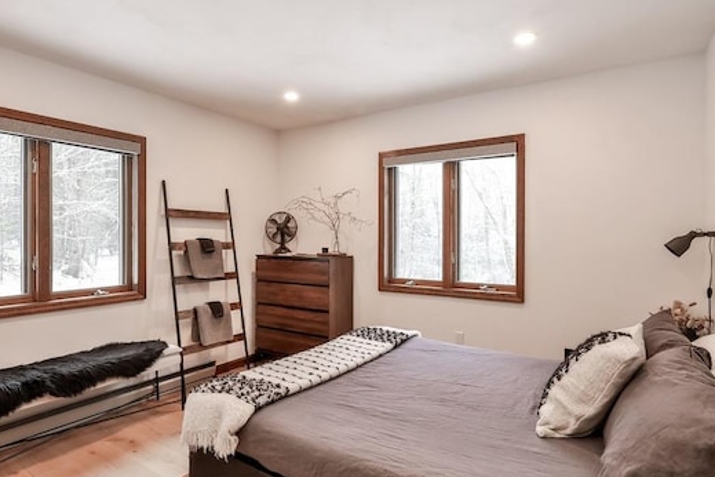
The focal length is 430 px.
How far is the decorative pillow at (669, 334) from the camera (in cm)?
188.0
